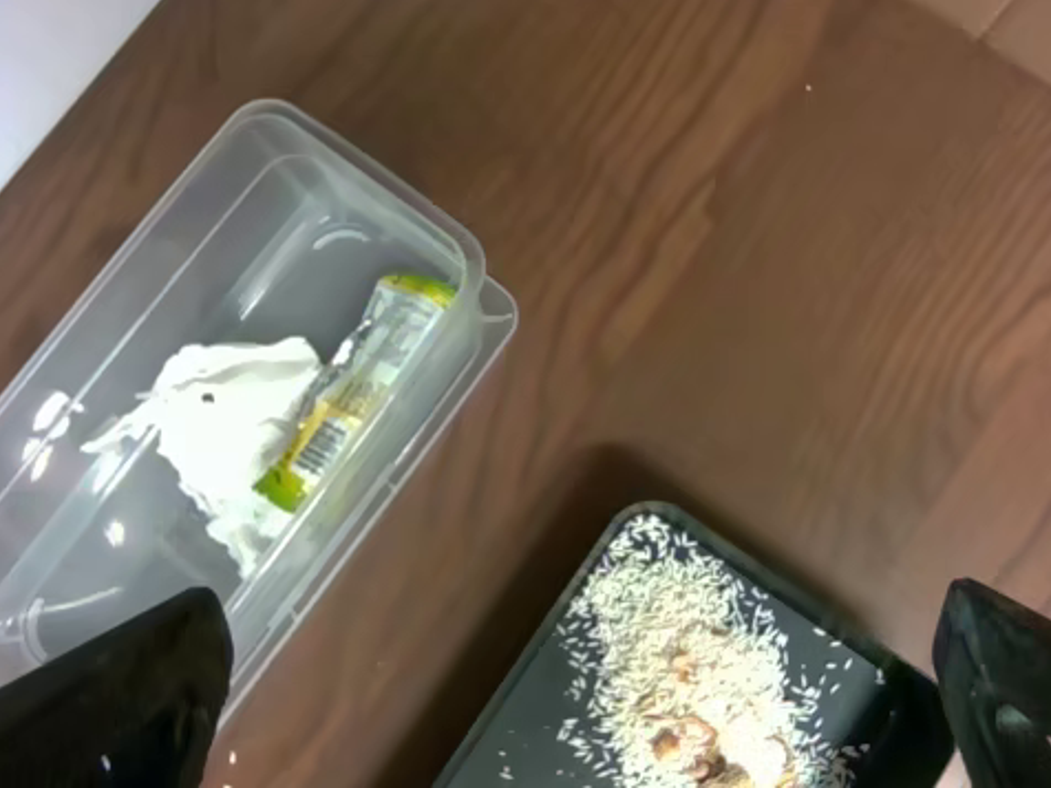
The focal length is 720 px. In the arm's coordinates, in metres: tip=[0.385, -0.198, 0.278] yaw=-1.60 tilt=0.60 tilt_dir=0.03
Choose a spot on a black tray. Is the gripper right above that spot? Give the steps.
Black tray: pixel (879, 711)
Going straight down, the gripper lands at: (592, 546)
Gap right in the picture ~ 0.146 m
Gap up in the picture ~ -0.083 m
Picture right, in the arm's axes = (cos(yaw), sin(yaw)) = (cos(-1.60), sin(-1.60)) = (-0.029, -1.000)
Picture up, in the arm's axes = (-sin(yaw), cos(yaw)) = (1.000, -0.029)
Move = gap right * picture right + gap up * picture up = 0.146 * (-0.029, -1.000) + (-0.083) * (1.000, -0.029) = (-0.087, -0.144) m
Target = tip + move = (0.385, -0.198) + (-0.087, -0.144) = (0.298, -0.342) m
Distance to move = sqrt((-0.087)**2 + (-0.144)**2) = 0.168 m
Lined up (within 0.02 m)? 0.168 >= 0.02, so no
